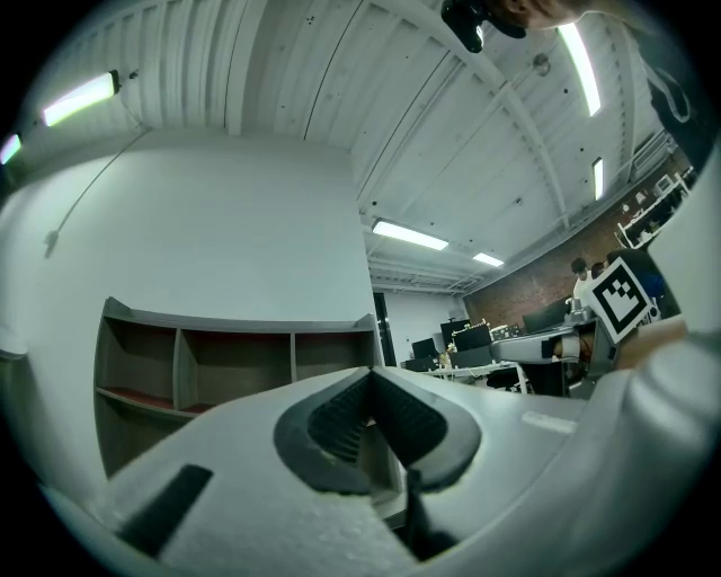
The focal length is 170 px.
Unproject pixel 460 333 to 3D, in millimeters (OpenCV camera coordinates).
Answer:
(1422, 670, 2243)

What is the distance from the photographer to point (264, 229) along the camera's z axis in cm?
65.8

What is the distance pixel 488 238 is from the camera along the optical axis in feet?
9.284

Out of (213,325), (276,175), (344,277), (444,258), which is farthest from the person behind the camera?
(444,258)

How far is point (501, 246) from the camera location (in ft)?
10.193

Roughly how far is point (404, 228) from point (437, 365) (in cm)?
221.6

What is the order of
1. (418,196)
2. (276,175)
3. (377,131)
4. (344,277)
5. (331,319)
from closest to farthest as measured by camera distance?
(331,319)
(344,277)
(276,175)
(377,131)
(418,196)

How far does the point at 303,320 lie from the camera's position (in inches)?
22.95

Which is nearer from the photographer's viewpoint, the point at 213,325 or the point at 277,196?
the point at 213,325

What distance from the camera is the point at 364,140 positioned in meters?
1.245

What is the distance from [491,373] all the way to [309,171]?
3040 mm

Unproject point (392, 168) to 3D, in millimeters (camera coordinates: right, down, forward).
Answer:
(308, -1230, 1535)

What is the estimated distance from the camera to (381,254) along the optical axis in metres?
2.875

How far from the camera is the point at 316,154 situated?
3.583ft

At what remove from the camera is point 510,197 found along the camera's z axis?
6.202 feet

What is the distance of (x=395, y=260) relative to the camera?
297.4cm

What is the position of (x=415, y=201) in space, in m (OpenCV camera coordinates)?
(0.661, -1.089, 1.963)

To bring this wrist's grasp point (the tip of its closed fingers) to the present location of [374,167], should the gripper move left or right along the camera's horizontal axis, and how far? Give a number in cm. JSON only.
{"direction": "right", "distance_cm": 11.2}

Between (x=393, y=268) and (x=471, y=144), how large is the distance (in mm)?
2269

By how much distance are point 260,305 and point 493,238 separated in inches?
153.02

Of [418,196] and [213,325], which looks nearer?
[213,325]

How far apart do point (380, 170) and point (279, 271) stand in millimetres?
1561

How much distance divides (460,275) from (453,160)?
306.8cm

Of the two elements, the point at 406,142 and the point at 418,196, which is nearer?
the point at 406,142

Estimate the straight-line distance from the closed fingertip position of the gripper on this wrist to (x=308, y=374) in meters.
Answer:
0.489

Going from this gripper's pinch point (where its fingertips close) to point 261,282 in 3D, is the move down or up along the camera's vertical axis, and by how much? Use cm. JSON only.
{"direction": "up", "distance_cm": 7.2}

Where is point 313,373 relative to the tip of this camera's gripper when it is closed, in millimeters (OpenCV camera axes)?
(-168, 229, 399)
